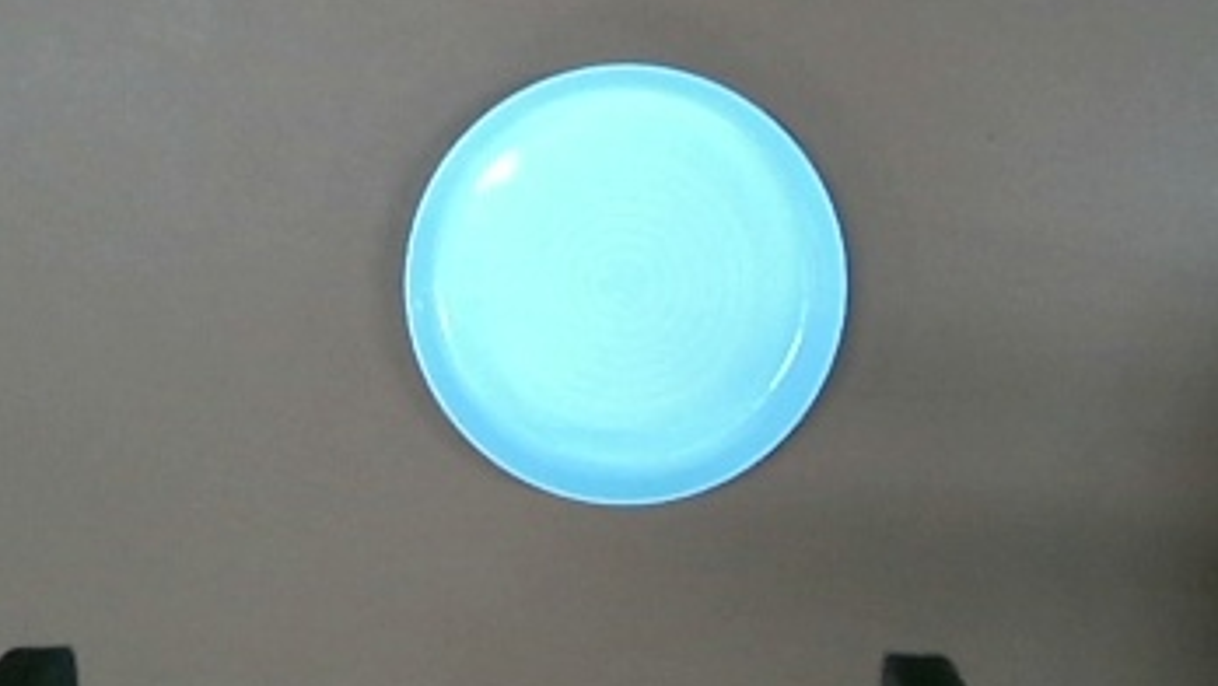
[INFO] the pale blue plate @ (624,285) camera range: 58.5 cm
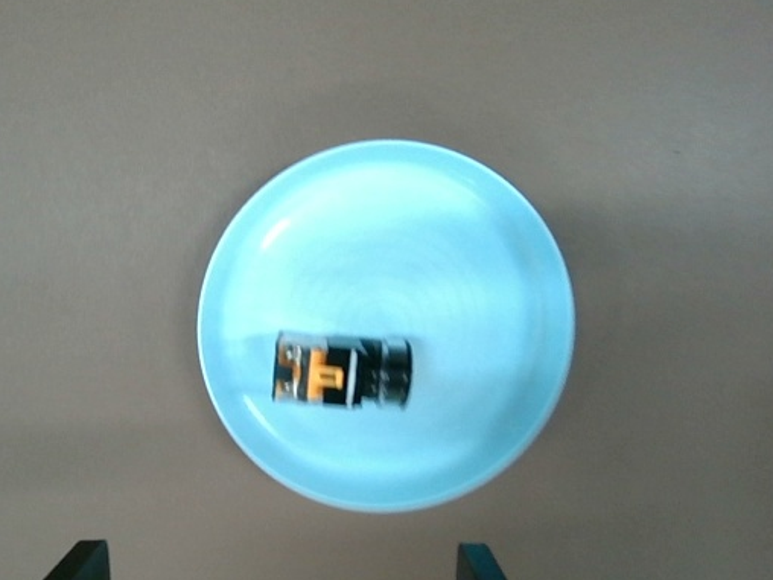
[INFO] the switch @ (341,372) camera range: 27.5 cm
